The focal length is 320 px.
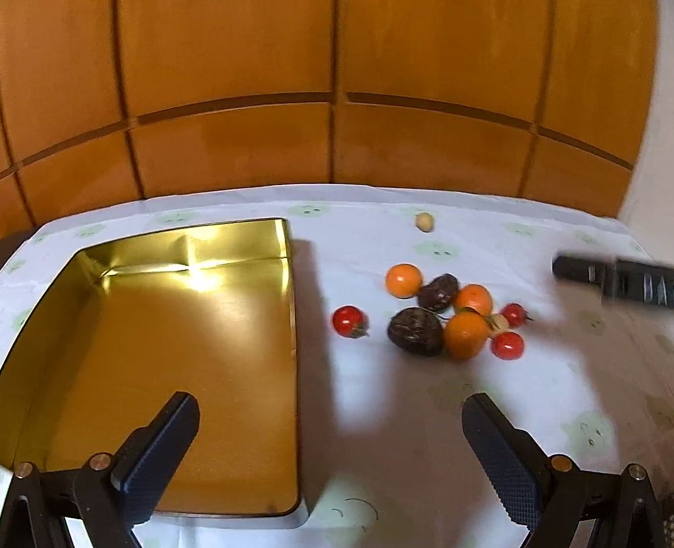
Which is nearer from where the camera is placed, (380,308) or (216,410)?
(216,410)

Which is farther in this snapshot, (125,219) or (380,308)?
(125,219)

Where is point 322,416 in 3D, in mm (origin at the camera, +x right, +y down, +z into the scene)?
(-10, 102, 210)

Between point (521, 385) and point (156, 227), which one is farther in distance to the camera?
point (156, 227)

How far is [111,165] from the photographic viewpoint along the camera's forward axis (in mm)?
481

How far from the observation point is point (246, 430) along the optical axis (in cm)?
19.8

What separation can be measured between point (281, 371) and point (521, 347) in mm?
213

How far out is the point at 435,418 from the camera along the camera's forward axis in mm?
211

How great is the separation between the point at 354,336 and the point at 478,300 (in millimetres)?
123

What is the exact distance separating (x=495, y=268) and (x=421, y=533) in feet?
1.068

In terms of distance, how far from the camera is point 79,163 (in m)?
0.462

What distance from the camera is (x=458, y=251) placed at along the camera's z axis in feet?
1.304

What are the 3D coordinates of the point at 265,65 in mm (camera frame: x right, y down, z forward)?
(-110, -337, 418)

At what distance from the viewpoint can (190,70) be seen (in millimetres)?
404

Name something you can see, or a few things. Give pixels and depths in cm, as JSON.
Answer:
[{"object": "bench", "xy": [384, 405], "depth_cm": 22.0}, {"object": "gold tin", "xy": [152, 353], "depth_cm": 24.3}, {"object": "small pale fruit", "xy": [425, 221], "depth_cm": 42.4}]

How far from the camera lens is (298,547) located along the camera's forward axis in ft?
0.436

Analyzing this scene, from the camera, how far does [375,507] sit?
15.6cm

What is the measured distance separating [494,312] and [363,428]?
198mm
